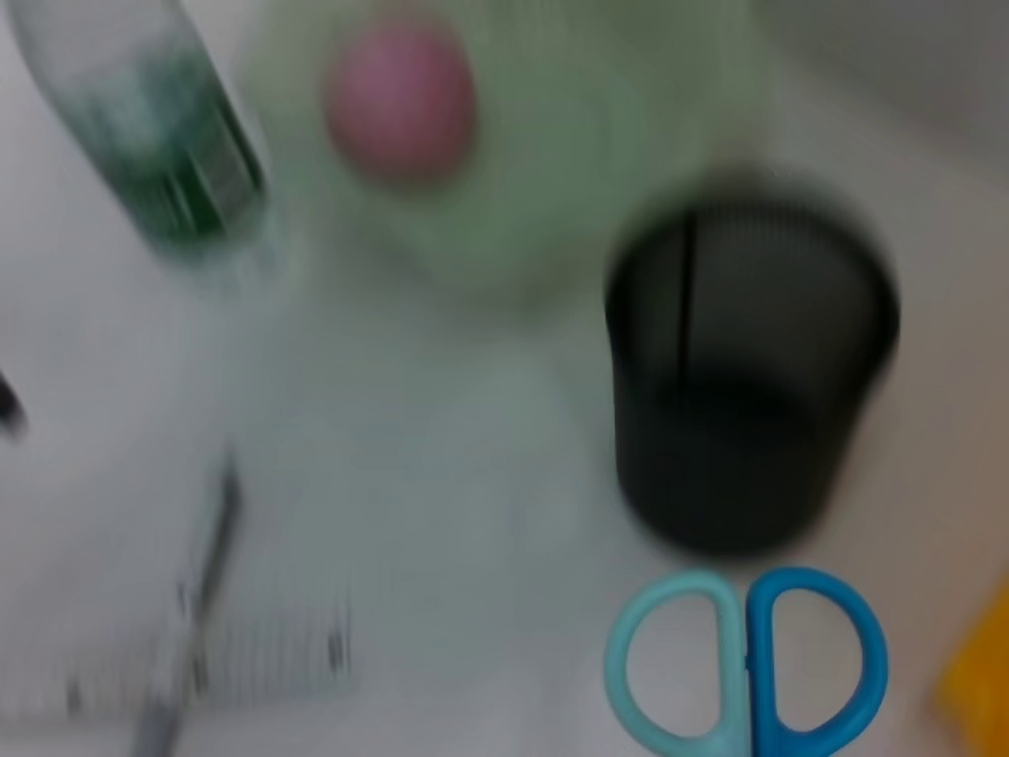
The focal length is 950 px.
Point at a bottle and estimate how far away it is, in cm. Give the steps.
Location: (123, 70)
Edge pixels: (91, 157), (224, 90)
Span in pixels = sqrt((224 - 91)^2 + (157 - 90)^2) = 149 px
True span: about 5.6 cm
Distance = focal length * true span / span in pixels = 950 * 5.6 / 149 = 35.7 cm
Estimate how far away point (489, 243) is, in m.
0.453
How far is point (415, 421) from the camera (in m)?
0.413
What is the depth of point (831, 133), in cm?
46.0
